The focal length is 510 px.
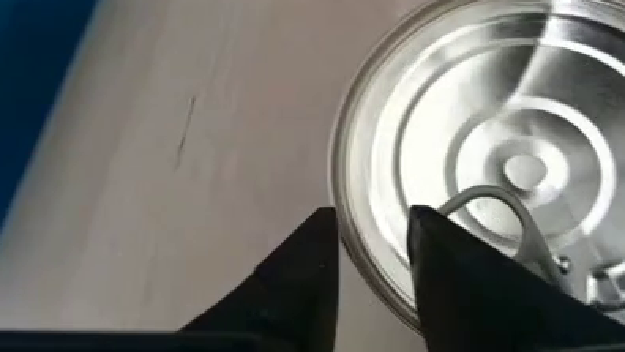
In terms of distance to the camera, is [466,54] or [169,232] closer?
[466,54]

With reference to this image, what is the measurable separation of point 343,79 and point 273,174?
3.9cm

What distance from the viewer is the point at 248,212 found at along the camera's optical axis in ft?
0.548

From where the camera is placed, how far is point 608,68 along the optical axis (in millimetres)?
119

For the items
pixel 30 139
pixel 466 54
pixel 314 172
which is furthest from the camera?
pixel 30 139

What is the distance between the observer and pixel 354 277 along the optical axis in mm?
154

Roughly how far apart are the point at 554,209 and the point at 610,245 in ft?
0.048

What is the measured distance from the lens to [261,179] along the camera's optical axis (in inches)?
6.62

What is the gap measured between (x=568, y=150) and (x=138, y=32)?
0.156m

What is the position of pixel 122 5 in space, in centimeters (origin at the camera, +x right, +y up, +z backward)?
(-7.6, 6.8, -20.0)

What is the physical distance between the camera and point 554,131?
0.127 m

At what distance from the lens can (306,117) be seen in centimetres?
16.9

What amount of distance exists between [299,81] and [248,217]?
1.90 inches

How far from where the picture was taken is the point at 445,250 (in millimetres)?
85

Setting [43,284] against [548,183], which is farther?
[43,284]

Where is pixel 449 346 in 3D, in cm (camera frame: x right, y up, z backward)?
(2.3, -2.8, -8.6)

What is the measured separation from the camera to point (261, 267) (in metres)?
0.078

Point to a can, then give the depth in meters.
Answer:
(556,152), 0.128 meters
